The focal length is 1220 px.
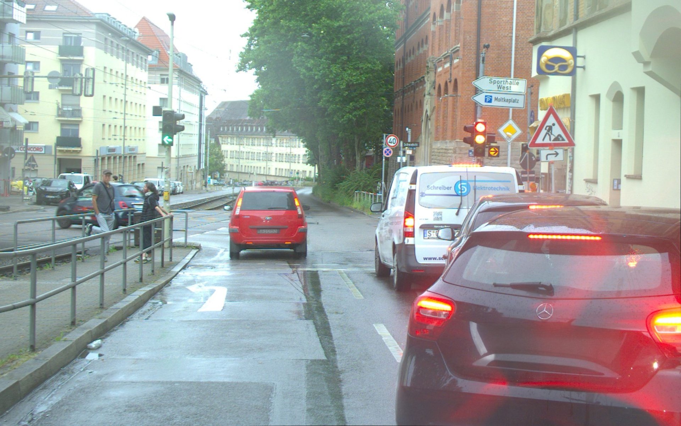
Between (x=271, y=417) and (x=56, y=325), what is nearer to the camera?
(x=271, y=417)

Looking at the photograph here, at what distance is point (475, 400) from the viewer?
5.79 metres

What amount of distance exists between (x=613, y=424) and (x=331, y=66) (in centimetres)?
7189

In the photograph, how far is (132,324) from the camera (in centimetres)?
1333

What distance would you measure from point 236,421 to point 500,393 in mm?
2651

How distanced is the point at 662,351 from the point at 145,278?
14527 millimetres

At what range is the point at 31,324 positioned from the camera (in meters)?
12.6

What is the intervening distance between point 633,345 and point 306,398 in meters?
3.62

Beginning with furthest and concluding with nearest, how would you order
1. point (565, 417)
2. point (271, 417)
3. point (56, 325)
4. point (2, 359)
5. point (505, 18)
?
point (505, 18), point (56, 325), point (2, 359), point (271, 417), point (565, 417)

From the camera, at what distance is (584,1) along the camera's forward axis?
2963 centimetres

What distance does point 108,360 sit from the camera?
10.3m

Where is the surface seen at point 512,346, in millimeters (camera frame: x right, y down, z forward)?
(820, 644, 5720)

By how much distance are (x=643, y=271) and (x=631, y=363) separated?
1.36 ft

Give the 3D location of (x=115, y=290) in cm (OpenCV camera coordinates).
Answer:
(-314, 114, 1715)

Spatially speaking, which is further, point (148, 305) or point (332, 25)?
point (332, 25)

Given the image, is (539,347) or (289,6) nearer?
(539,347)

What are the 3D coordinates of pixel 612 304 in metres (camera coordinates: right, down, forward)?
(1.24, 0.43, 5.49)

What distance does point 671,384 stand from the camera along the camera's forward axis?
5.41 m

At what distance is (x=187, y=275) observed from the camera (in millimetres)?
20914

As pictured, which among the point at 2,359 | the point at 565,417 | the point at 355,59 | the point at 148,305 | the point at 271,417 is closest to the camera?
the point at 565,417

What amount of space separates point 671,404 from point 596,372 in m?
0.35

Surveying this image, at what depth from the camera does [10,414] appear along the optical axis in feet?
25.7

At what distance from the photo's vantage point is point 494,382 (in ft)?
18.9
